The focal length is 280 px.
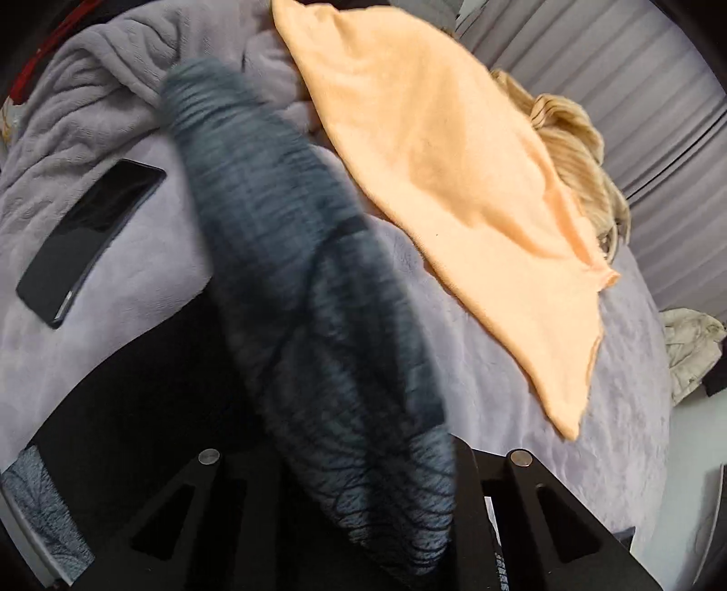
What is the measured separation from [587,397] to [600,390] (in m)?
0.070

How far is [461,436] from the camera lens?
17.6cm

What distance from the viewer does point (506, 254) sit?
0.277m

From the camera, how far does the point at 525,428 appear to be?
200mm

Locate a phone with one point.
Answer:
(86, 236)

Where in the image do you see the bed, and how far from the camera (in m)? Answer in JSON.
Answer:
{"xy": [522, 409], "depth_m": 0.207}

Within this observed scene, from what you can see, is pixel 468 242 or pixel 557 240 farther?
pixel 557 240

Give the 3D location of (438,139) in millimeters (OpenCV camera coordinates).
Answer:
(77, -180, 249)

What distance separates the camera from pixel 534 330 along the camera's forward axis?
0.244m

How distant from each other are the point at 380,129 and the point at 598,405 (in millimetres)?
417

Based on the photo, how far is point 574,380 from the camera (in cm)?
23.9

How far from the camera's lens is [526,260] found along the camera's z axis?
293 millimetres

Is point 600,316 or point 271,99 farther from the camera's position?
point 600,316

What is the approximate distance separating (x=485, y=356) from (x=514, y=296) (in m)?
0.081

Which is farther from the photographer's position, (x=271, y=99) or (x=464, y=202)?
(x=464, y=202)

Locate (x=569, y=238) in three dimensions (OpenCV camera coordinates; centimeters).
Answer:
(33.0, -11.7, 35.7)

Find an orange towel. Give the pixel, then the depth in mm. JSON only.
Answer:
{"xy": [454, 182], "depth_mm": 260}

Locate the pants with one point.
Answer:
[327, 345]

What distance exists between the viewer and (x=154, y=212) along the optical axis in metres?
0.147

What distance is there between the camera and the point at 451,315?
0.708 feet

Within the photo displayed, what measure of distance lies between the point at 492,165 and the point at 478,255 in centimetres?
12.2
